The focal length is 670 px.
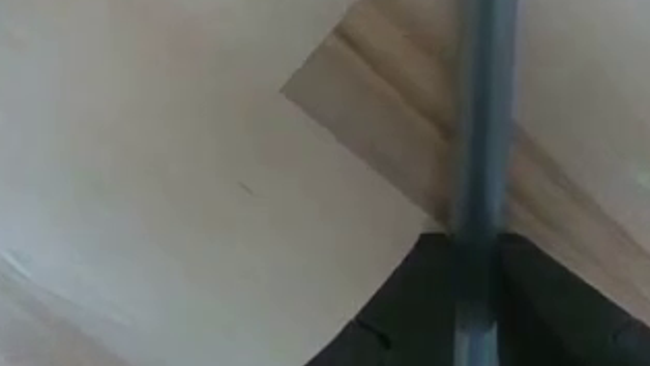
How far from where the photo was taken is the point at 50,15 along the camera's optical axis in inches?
3.58

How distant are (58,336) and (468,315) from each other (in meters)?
0.063

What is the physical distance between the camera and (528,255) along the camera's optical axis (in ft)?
0.304

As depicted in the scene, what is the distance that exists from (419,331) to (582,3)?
50 mm

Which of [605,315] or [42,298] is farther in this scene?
[42,298]

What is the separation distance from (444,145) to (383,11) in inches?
0.83

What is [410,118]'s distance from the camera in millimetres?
94

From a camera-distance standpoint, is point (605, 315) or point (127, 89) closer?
point (605, 315)

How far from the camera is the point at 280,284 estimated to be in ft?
0.342

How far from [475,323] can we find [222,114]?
0.161 feet

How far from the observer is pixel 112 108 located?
95mm

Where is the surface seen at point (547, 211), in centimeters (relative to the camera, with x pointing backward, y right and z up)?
(-9.9, 3.4, -0.4)

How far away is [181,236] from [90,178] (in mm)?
15

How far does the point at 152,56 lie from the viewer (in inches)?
3.64

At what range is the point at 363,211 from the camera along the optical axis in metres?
0.100

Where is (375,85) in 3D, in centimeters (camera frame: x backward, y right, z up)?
(-9.3, 0.7, 1.4)

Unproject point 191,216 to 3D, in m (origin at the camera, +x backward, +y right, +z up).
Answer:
(-0.101, -0.019, -0.005)

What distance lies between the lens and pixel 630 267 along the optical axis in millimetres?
102

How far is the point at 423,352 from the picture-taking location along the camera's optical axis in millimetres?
67

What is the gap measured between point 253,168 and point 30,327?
43 millimetres
